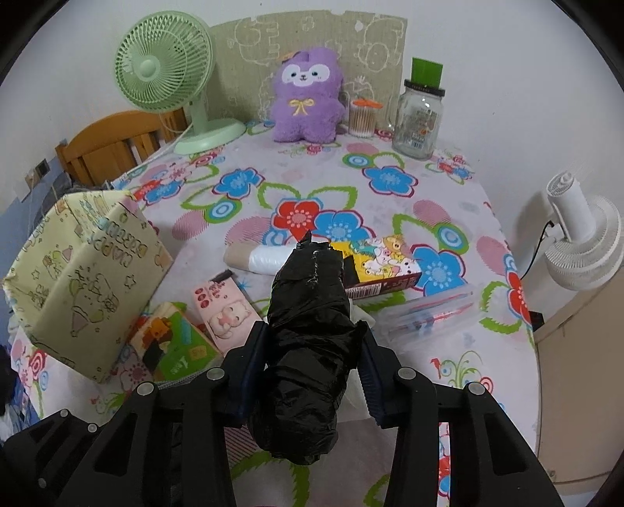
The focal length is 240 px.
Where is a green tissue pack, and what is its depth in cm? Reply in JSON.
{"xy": [176, 343], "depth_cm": 15.1}
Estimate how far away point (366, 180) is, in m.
0.318
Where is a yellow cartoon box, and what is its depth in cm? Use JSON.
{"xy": [386, 261], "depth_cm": 19.7}
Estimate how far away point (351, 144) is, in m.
0.398
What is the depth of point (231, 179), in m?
0.330
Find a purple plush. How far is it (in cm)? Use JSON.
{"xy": [306, 94], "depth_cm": 34.4}
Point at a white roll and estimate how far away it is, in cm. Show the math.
Pixel: (257, 257)
Opposite edges: (259, 244), (259, 274)
Size in the image = 274 - 244 = 30 px
Physical size: about 2.7 cm
Depth = focal length * physical size / size in the image = 240 * 2.7 / 30 = 21.6 cm
